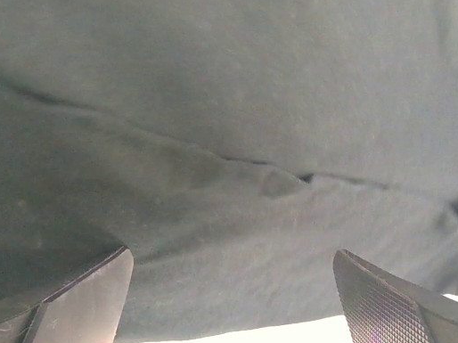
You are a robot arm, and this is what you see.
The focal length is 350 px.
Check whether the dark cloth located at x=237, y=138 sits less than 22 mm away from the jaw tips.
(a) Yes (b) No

(b) No

